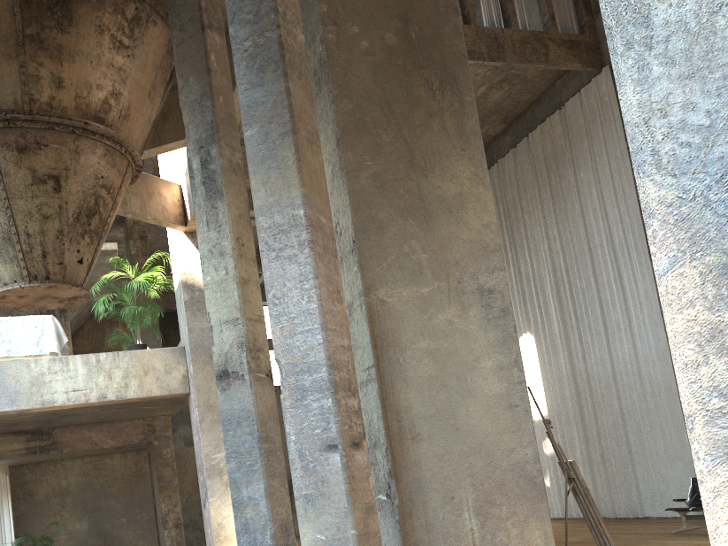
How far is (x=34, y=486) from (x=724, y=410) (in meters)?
26.9

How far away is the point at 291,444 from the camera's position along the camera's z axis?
3997 millimetres

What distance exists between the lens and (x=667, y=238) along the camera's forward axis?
1.51 metres

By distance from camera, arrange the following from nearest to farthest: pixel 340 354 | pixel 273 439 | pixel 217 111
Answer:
1. pixel 340 354
2. pixel 273 439
3. pixel 217 111

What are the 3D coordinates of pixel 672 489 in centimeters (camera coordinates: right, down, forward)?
(570, 397, 1382)

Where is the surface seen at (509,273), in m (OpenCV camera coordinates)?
(3.53, 0.01, 18.89)

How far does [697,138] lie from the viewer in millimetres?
1517

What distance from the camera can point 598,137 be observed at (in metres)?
15.7

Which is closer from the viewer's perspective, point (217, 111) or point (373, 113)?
point (373, 113)

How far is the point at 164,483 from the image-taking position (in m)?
17.6

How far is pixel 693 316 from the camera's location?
146 centimetres

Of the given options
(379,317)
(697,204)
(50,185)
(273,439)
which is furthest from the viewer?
(50,185)

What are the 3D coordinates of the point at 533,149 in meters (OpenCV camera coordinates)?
(3.80, -2.72, 17.80)

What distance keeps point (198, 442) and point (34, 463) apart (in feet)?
54.4

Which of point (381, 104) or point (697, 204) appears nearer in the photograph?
point (697, 204)

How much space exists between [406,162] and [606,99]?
1130 centimetres

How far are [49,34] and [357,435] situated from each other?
4.42 meters

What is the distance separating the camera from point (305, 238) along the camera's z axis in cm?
417

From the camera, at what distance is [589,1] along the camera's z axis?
16.1 metres

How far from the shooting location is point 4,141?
6509 millimetres

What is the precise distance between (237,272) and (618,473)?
11.8 metres

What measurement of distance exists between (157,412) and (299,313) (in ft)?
47.1
